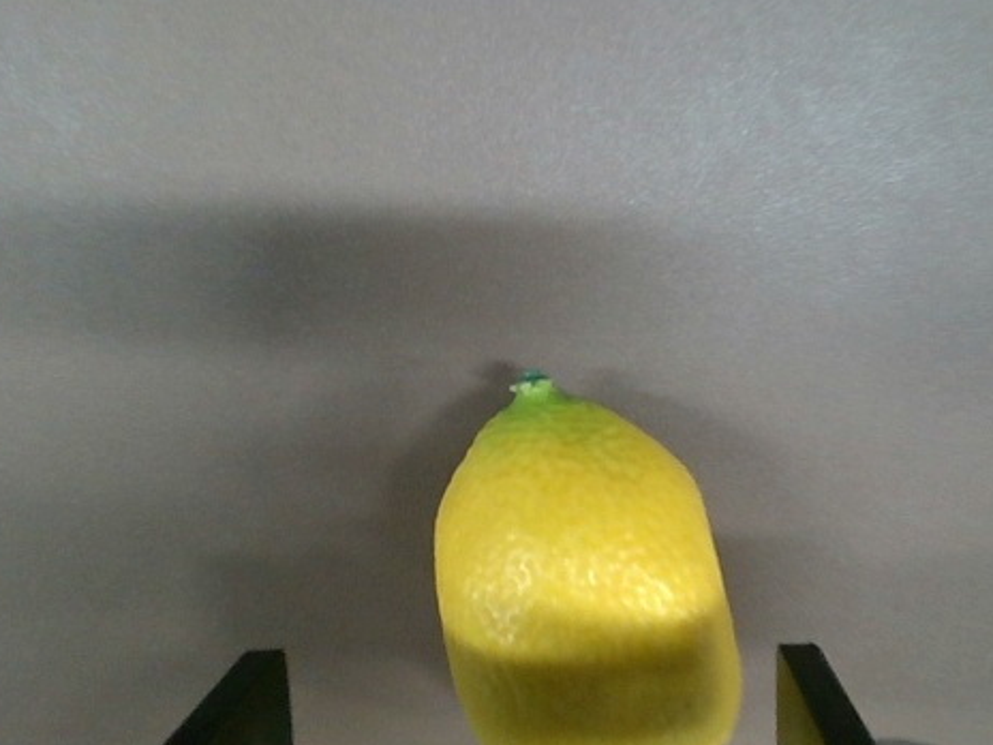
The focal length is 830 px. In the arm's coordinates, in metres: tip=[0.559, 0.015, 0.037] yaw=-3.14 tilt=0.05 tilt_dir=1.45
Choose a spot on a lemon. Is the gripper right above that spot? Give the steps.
Lemon: pixel (581, 598)
Going straight down, the gripper lands at: (535, 658)
Offset right in the image ~ 0.009 m
Offset up in the image ~ 0.022 m
Image right, in the arm's axes = (cos(yaw), sin(yaw)) = (cos(-3.14), sin(-3.14)) = (-1.000, -0.002)
Image up, in the arm's axes = (-sin(yaw), cos(yaw)) = (0.002, -1.000)
Move = offset right * image right + offset up * image up = 0.009 * (-1.000, -0.002) + 0.022 * (0.002, -1.000) = (-0.009, -0.022) m
Target = tip + move = (0.559, 0.015) + (-0.009, -0.022) = (0.550, -0.007) m
Length of the move = sqrt((-0.009)**2 + (-0.022)**2) = 0.024 m
Lined up (within 0.02 m)? 0.024 >= 0.02, so no
